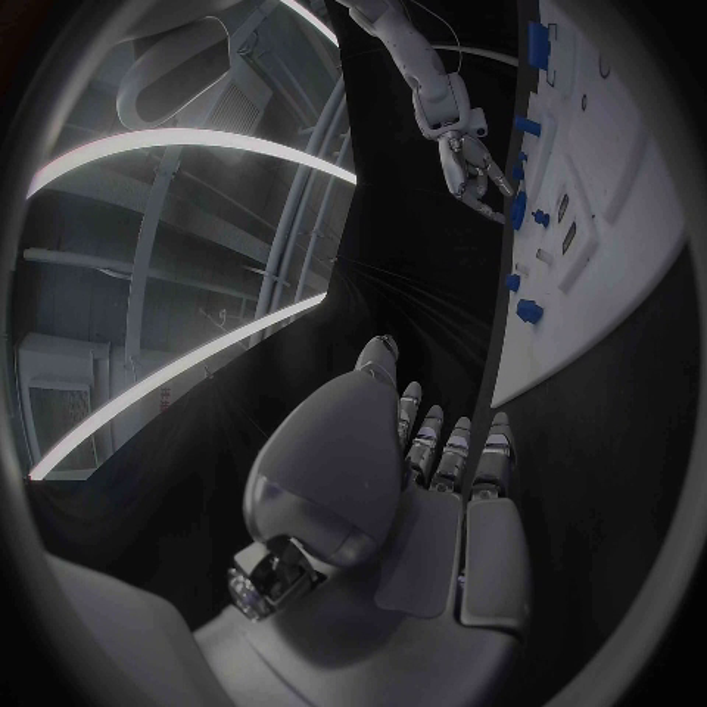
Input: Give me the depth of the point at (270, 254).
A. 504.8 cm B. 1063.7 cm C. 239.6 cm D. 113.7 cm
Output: C.
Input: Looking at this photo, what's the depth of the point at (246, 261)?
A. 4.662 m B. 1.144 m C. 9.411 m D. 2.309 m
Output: D.
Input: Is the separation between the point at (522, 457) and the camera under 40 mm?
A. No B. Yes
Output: A.
